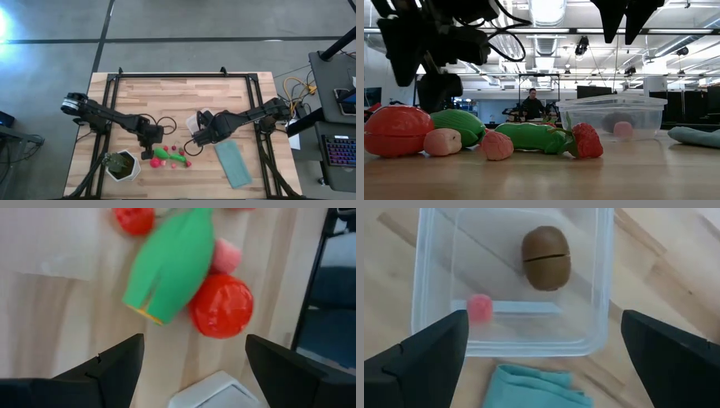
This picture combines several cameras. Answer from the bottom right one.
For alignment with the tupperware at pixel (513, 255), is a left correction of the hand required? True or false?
true

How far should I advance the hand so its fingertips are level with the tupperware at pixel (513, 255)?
183 millimetres

